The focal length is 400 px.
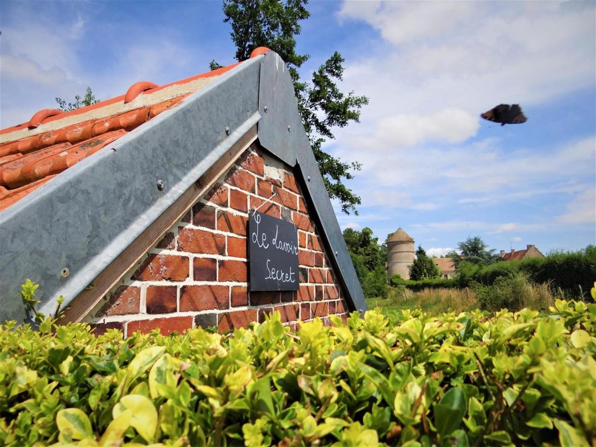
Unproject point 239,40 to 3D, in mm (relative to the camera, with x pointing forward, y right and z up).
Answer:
(20594, -2988, 9390)

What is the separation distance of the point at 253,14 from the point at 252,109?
66.0 feet

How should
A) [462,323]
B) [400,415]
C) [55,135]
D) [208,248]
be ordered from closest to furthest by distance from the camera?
[400,415]
[462,323]
[208,248]
[55,135]

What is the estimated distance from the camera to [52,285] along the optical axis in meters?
1.28

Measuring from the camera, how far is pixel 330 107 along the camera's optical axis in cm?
2042

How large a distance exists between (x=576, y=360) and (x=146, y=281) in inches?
60.0

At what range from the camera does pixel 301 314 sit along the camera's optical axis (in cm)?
312

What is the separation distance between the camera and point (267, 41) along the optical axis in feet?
66.7

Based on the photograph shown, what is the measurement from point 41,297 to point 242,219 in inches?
49.8

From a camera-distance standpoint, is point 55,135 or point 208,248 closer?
point 208,248

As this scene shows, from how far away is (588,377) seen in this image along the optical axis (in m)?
0.62

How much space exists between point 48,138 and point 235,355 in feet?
7.82

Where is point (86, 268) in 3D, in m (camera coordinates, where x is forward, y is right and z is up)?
(1.38, -0.73, -0.15)

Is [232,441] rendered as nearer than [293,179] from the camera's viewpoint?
Yes

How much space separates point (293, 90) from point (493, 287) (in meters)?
15.2

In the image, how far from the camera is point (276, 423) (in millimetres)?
687

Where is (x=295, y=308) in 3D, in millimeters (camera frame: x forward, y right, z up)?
(3008, -20, -641)

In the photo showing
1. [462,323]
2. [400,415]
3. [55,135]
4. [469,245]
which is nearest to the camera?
[400,415]

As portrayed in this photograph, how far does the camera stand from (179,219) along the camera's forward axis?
6.27 feet

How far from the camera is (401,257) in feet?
172

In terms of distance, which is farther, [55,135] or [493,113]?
[493,113]

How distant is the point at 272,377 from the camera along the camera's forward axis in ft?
2.58

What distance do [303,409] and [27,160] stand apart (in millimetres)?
2199
